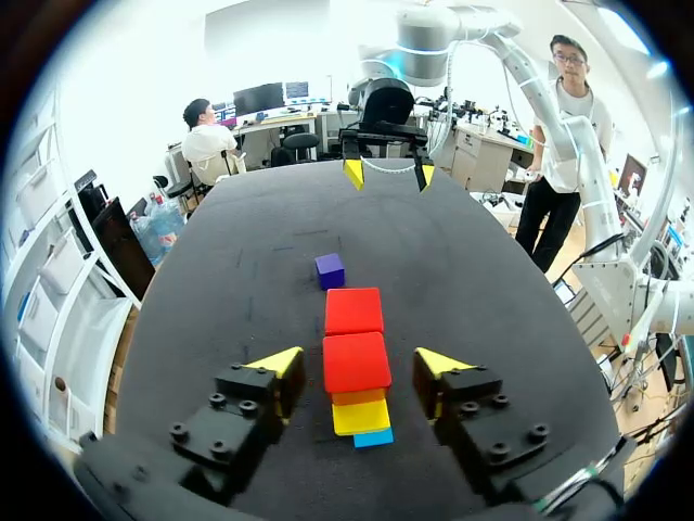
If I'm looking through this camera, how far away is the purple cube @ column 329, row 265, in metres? The purple cube @ column 329, row 265 sits about 0.275 metres away.
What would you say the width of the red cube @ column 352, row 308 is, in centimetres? Probably around 3.0 centimetres.
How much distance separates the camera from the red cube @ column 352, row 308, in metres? 0.124 metres.
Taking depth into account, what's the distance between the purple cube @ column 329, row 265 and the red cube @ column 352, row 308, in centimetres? 15.6 centimetres
